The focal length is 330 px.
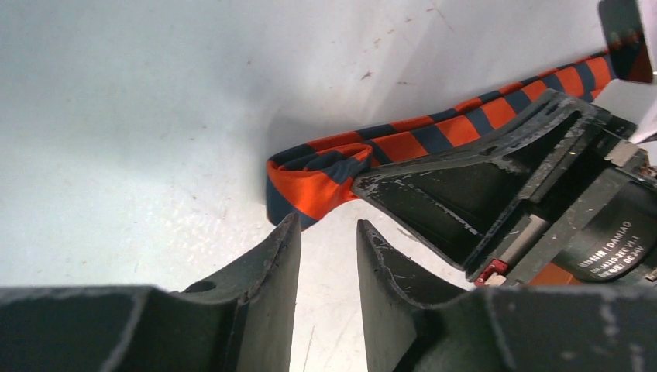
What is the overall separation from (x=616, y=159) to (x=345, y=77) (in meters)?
0.132

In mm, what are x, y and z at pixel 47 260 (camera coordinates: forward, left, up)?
(142, 122, -32)

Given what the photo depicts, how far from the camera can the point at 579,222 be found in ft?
0.478

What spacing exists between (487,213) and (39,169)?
0.204 m

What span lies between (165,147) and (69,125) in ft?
0.117

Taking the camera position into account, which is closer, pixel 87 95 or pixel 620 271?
pixel 87 95

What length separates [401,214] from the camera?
0.195m

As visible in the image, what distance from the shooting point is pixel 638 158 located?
0.422 ft

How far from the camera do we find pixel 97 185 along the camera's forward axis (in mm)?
143

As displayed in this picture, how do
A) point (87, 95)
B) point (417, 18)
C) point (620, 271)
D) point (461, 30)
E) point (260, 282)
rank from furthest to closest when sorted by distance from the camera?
point (461, 30), point (417, 18), point (620, 271), point (87, 95), point (260, 282)

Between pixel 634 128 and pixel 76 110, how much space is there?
230mm

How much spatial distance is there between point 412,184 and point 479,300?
0.520 feet

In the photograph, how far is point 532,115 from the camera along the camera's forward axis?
0.556 feet

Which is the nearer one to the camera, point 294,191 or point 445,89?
point 294,191

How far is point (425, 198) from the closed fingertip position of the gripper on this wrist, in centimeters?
6.8

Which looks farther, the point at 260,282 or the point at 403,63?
the point at 403,63

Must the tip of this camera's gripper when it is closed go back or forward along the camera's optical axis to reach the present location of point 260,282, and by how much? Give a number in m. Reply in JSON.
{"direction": "back", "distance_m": 0.072}

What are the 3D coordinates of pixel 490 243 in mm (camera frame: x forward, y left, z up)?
(169, -81, -29)

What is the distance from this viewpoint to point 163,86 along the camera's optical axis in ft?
0.471

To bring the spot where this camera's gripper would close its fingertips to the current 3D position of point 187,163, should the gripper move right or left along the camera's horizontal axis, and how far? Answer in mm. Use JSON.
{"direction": "left", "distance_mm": 67}

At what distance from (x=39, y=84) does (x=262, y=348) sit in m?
0.130

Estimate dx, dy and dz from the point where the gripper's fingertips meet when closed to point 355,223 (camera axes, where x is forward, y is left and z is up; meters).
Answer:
(0.091, -0.020, -0.009)

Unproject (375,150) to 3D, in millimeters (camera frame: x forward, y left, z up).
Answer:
(211, -28, 23)

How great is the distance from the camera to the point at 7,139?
0.122 metres

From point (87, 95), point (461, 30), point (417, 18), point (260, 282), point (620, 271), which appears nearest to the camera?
point (260, 282)

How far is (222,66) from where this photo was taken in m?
0.154

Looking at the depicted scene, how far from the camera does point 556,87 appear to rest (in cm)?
30.7
